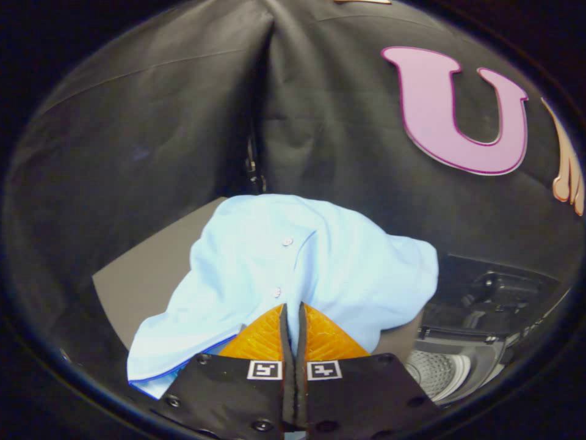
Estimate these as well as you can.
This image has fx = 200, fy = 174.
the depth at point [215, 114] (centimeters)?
28.7 cm.
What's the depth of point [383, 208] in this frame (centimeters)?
44.9 cm.
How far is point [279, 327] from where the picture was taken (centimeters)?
9.8 cm.
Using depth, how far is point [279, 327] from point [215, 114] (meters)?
0.363 m.
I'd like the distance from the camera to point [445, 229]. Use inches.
14.4 in.
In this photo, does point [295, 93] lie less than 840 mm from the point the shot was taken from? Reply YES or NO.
YES.
